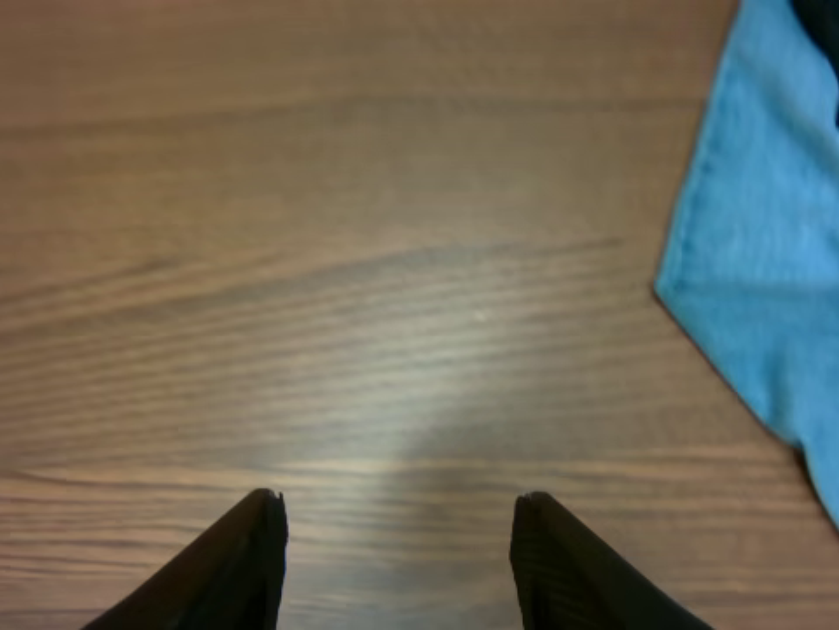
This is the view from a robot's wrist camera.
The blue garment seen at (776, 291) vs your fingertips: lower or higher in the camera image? Higher
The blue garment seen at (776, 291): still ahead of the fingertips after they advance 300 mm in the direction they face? No
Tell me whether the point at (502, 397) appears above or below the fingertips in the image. Above
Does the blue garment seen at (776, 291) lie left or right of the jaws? Right
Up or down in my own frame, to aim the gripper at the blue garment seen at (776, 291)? Down
